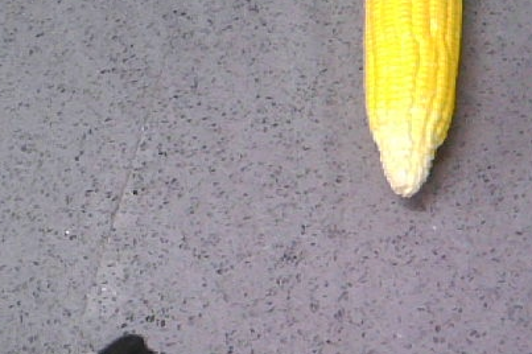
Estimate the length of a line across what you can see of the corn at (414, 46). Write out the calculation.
Real size ≈ 4.5 cm
Endpoints: (364, 45), (458, 48)
Size in the image = √((458 − 364)² + (48 − 45)²) = 94 px
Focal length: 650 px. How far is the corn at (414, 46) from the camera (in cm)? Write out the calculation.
Distance = focal length × real size / size in the image = 650 × 4.5 / 94 = 31.1 cm
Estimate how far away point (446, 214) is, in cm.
30.3
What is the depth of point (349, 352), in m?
0.268
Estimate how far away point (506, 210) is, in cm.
30.3
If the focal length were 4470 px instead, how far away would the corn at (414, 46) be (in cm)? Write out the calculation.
Distance = focal length × real size / size in the image = 4470 × 4.5 / 94 = 214.0 cm
